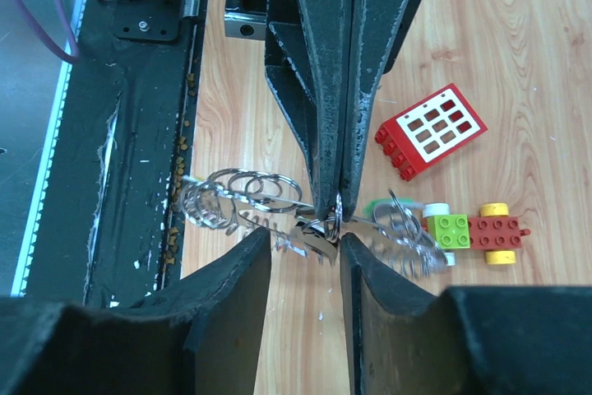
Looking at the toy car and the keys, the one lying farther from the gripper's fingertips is the toy car.
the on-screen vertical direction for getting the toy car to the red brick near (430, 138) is up
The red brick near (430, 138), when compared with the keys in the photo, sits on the right.
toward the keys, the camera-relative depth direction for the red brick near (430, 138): closer
